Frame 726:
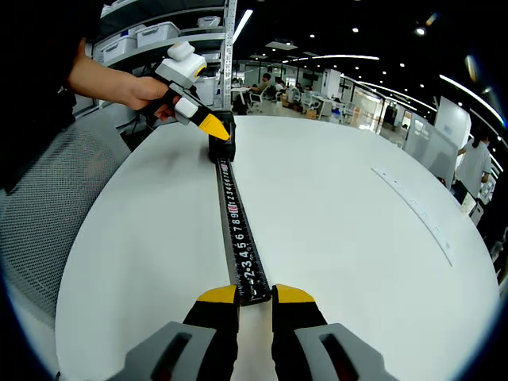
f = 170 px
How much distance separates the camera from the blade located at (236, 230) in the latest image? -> The depth is 159 mm.
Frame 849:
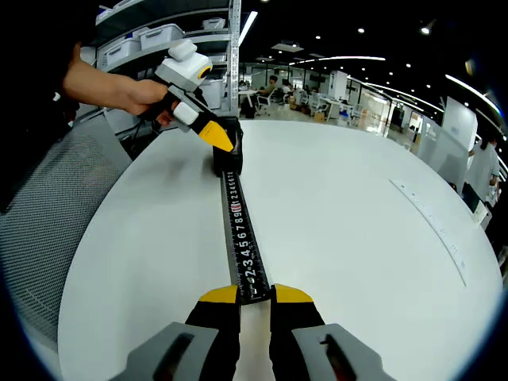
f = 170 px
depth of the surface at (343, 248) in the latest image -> The depth is 162 mm.
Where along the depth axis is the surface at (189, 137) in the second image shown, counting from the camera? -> Around 425 mm.
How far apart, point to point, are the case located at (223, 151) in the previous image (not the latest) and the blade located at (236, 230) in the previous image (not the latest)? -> Roughly 159 mm in a straight line.
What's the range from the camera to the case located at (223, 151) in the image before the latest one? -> Around 266 mm.
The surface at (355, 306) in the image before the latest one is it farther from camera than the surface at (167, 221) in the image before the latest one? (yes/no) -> no
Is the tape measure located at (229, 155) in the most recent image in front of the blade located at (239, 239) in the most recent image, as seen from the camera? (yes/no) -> no
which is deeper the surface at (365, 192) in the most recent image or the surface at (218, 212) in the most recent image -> The surface at (365, 192) in the most recent image.
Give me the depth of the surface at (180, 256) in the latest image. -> I'd say 149 mm.
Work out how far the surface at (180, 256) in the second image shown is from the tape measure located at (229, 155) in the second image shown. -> Around 154 mm, point to point.
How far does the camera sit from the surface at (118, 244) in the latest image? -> Estimated at 146 mm.
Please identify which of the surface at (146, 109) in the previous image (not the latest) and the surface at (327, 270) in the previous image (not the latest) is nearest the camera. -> Closer: the surface at (327, 270) in the previous image (not the latest)
